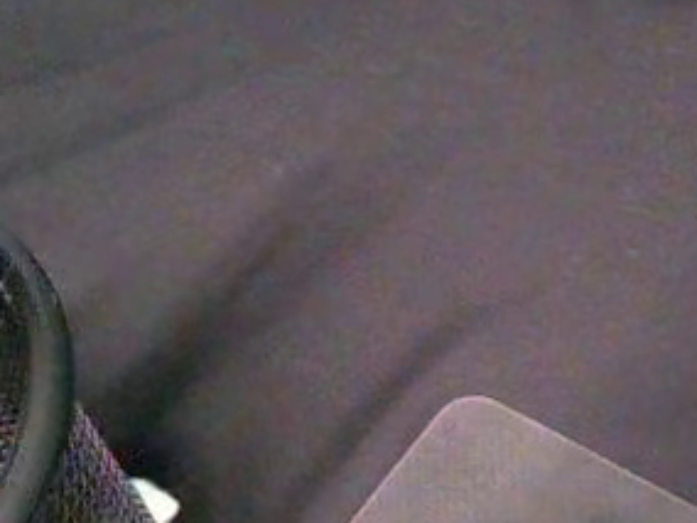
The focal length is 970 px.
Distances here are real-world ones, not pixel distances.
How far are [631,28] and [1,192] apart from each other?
202 mm

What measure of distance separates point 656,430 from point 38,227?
17.4 cm

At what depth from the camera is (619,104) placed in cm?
29.5

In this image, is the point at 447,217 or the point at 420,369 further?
the point at 447,217

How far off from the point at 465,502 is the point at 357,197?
0.101 metres

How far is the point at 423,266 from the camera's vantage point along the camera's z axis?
25.7 cm

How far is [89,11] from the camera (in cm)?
34.5

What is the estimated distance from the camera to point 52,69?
12.76 inches

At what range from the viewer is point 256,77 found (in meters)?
0.316

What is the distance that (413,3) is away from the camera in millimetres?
337

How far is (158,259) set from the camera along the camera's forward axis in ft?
0.874

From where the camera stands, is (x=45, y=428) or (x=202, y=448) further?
(x=202, y=448)

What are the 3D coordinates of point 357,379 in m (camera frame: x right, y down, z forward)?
(0.002, 0.029, 0.234)

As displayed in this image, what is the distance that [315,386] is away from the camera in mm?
233

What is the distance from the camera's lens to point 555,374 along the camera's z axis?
9.03 inches

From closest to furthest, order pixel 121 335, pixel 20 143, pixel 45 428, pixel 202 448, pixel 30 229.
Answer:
pixel 45 428 < pixel 202 448 < pixel 121 335 < pixel 30 229 < pixel 20 143

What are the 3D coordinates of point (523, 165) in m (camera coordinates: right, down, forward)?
(0.051, -0.027, 0.280)

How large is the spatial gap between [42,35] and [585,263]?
0.196m

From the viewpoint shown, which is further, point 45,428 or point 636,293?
point 636,293

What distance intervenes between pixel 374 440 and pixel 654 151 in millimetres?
126

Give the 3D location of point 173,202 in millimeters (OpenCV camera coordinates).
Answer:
(-48, -16, 281)

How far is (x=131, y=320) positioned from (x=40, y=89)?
0.102 meters

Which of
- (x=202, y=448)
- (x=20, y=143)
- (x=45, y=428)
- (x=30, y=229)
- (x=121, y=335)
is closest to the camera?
(x=45, y=428)
